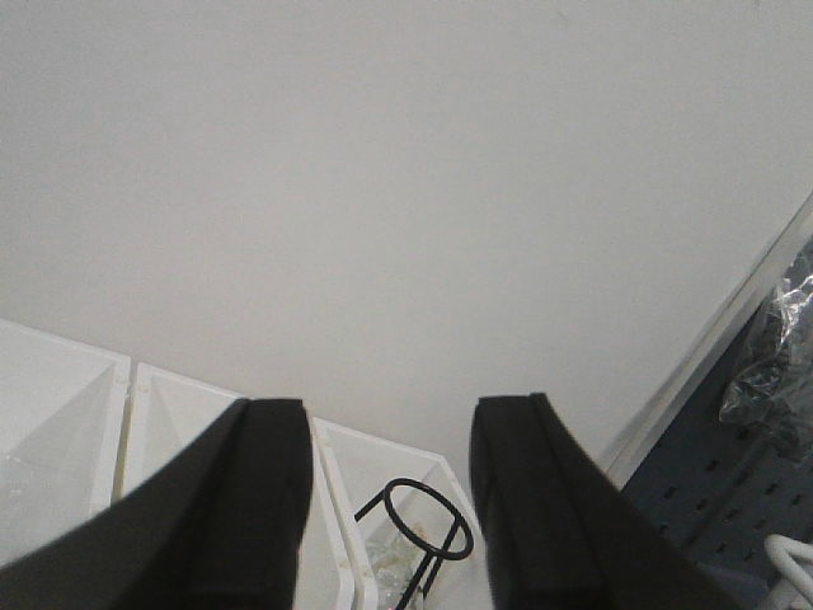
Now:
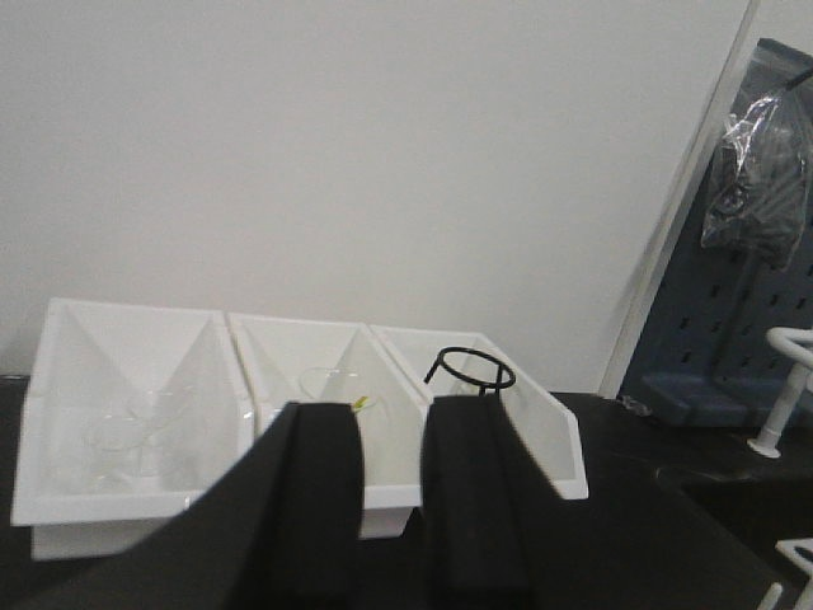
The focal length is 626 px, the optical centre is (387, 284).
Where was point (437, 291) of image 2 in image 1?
[405, 390]
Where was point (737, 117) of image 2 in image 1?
[791, 284]
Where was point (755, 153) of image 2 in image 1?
[802, 329]
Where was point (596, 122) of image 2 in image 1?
[636, 247]
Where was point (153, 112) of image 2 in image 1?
[114, 93]
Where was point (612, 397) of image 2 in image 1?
hidden
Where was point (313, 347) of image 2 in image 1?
hidden
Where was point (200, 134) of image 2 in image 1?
[167, 135]
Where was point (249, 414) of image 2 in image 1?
hidden
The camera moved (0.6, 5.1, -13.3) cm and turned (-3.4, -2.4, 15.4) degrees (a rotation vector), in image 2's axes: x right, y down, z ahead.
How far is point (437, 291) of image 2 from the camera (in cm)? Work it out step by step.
In image 1: (405, 390)
Lens distortion: small
With the camera's turn undone = (405, 390) rotated by (3.4, 2.4, -15.4) degrees = (453, 341)
Disparity in y = 341 - 291 = 50 px
Pixels from centre = 341 - 284 = 57 px
Depth = (focal length × move down - pixels from centre × move ahead) / disparity = (626 × 5.1 - 57 × (-13.3)) / 50 = (3192.6 - (-758.1)) / 50 = 3950.7 / 50 = 79.0 cm
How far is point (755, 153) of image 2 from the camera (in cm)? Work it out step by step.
In image 1: (802, 329)
Lens distortion: small
With the camera's turn undone = (802, 329) rotated by (3.4, 2.4, -15.4) degrees = (834, 174)
Disparity in x = 834 - 755 = 79 px
Pixels from centre = 834 - 387 = 447 px
Depth = (focal length × move right - pixels from centre × move ahead) / disparity = (626 × 0.6 - 447 × (-13.3)) / 79 = (375.6 - (-5945.1)) / 79 = 6320.7 / 79 = 80.0 cm
